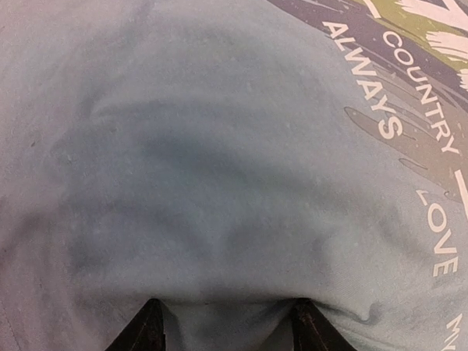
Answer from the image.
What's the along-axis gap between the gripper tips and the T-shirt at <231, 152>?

roughly 36 mm

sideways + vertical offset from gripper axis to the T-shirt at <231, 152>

2 mm to the right, then 48 mm up

